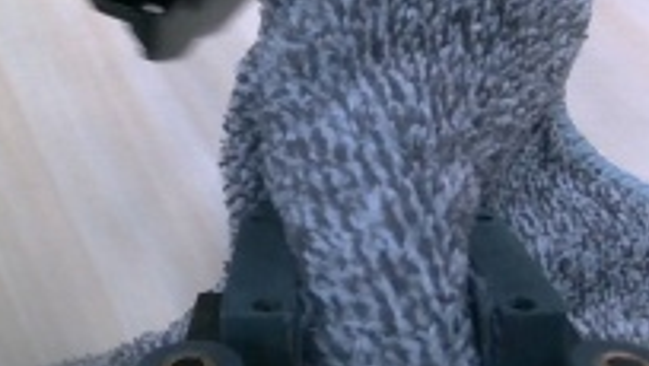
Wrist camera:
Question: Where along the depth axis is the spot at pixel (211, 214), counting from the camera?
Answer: About 18.2 cm.

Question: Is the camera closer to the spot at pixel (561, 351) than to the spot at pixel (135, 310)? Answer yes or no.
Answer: yes

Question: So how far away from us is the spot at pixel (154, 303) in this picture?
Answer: Close to 16.9 cm.

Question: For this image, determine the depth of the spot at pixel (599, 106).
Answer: It's 18.4 cm away.

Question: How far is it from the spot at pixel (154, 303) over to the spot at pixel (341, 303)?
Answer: Straight line: 10.6 cm.

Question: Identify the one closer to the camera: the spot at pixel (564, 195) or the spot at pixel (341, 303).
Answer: It's the spot at pixel (341, 303).

